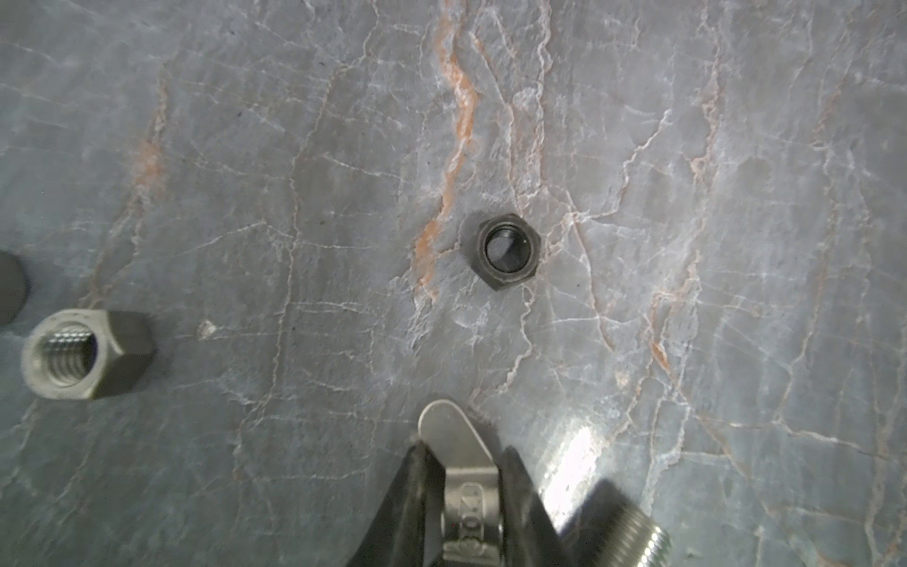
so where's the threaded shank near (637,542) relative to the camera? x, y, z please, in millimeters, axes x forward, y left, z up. 86, -47, -67
